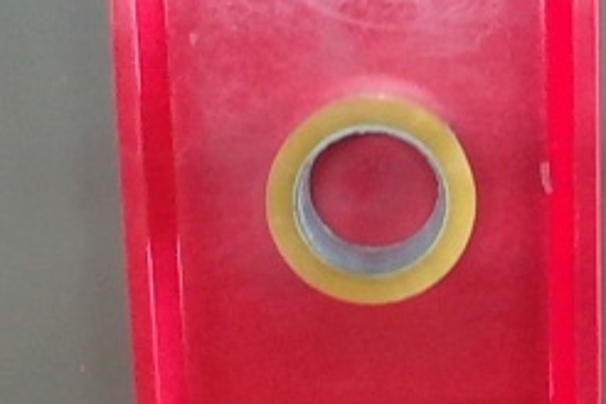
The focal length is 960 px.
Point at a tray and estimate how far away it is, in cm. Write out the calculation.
Location: (153, 218)
Edges: (123, 211), (598, 199)
Size in the image = √((598 − 123)² + (211 − 199)²) = 475 px
Real size ≈ 26.7 cm
Distance = focal length × real size / size in the image = 960 × 26.7 / 475 = 54.0 cm
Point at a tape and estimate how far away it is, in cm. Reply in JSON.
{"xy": [370, 198], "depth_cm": 55.9}
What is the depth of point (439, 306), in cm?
56.5
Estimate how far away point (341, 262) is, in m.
0.527
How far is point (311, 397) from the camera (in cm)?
57.2
